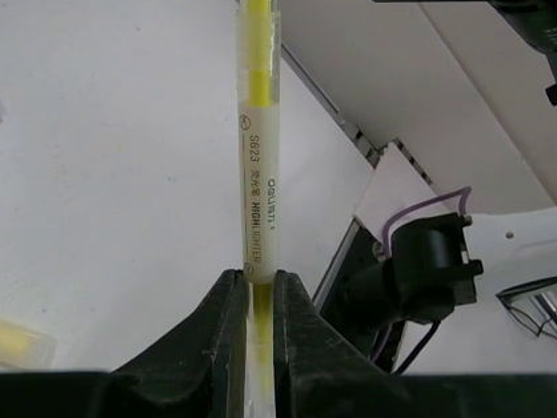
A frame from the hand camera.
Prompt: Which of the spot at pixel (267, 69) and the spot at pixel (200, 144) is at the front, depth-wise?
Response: the spot at pixel (267, 69)

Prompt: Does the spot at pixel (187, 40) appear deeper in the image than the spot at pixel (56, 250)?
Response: yes

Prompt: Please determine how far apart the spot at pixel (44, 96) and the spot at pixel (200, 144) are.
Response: 14.6cm

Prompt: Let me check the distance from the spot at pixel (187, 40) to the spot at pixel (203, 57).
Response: 2.4cm

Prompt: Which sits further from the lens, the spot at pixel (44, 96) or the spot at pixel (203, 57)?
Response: the spot at pixel (203, 57)

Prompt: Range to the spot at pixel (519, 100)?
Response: 69.1cm

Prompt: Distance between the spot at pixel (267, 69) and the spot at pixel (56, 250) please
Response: 29.5cm

